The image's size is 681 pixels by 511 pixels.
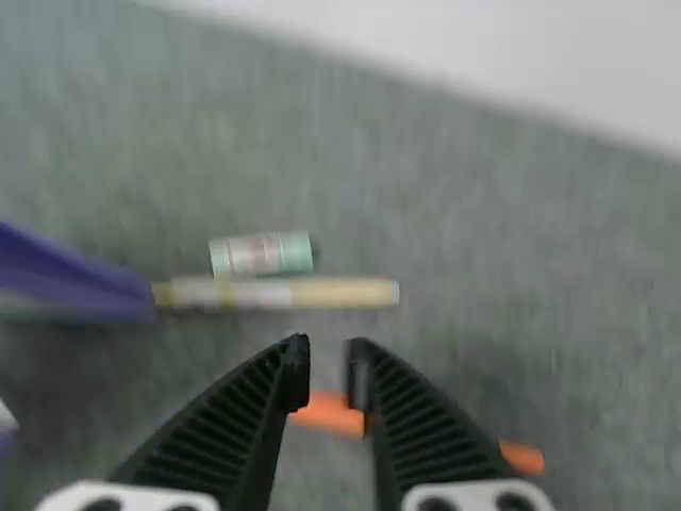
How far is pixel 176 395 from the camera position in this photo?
0.811 ft

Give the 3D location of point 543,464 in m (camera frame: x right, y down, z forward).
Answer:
(0.104, 0.113, 0.261)

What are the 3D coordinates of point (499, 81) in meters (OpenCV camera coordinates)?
(0.127, -0.149, 0.410)

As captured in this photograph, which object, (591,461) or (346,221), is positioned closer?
(591,461)

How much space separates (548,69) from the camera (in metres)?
0.39

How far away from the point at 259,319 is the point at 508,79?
0.29m

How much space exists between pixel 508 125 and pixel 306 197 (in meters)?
0.19

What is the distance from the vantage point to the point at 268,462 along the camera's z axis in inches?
3.75

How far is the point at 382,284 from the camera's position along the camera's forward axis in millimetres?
296

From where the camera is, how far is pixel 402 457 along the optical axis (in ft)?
0.28

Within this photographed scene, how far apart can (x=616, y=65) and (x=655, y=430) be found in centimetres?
26.8

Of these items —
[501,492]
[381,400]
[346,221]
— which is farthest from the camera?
[346,221]

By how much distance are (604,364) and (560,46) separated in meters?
0.24

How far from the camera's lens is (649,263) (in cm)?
34.6

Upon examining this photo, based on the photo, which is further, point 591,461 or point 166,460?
point 591,461

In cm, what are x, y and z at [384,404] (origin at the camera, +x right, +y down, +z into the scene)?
(0.7, 3.1, 10.2)

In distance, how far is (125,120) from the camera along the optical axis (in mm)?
336

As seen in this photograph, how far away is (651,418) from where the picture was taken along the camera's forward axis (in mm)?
285

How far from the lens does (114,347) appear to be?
0.25 metres

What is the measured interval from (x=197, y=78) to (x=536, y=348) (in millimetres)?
311

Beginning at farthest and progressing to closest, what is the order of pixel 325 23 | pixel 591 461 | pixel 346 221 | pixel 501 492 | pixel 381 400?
pixel 325 23 > pixel 346 221 > pixel 591 461 > pixel 381 400 > pixel 501 492

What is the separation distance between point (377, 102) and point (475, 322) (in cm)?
19.6

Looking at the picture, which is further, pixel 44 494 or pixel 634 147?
pixel 634 147
